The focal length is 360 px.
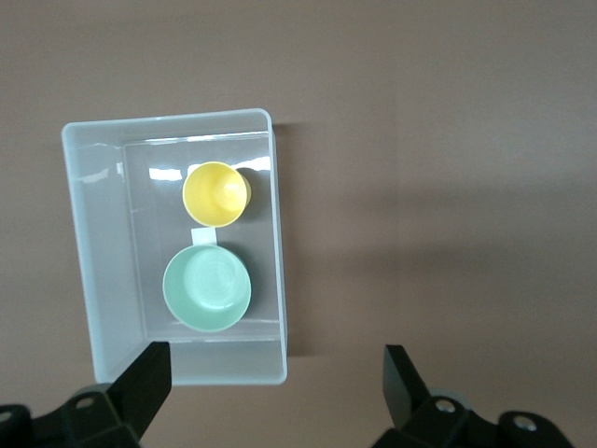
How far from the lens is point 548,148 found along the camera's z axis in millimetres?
473

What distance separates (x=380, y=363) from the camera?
1.722 feet

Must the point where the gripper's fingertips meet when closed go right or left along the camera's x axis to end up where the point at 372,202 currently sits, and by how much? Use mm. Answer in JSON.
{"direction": "right", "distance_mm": 108}

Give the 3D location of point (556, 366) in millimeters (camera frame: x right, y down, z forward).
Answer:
(363, 197, 510)

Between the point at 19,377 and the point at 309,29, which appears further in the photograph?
the point at 19,377

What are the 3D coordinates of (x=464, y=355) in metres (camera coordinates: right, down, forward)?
(0.234, 0.182, 0.516)

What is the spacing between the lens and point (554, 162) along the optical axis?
0.475 meters

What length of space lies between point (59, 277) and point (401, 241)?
0.508m

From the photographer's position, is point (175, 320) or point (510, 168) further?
point (175, 320)

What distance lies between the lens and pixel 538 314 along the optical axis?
502 millimetres

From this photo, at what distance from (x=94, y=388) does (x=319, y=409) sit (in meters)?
0.489

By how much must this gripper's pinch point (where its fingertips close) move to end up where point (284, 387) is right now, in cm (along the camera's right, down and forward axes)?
(-1.4, 17.7, 37.5)

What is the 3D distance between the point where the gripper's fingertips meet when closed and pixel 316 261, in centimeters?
35.0

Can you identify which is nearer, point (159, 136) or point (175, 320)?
point (159, 136)

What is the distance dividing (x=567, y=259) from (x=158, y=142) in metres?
0.588

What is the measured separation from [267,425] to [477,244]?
1.341 ft

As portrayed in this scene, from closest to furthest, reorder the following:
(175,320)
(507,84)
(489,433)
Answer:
1. (489,433)
2. (507,84)
3. (175,320)

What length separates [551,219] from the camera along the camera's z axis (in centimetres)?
48.5

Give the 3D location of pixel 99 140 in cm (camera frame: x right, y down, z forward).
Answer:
(-25.8, -11.2, 45.8)

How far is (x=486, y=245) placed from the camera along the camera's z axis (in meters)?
0.494

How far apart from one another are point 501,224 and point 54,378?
0.705 metres

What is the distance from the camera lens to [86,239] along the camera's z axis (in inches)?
17.17

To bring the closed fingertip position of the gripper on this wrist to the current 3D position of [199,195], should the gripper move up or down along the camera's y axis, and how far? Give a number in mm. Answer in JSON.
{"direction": "up", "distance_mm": 104}

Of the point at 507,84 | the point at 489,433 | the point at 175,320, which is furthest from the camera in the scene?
the point at 175,320

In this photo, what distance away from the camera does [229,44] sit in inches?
18.92

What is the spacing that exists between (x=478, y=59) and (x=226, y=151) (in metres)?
0.355

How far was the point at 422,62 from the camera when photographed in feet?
1.539
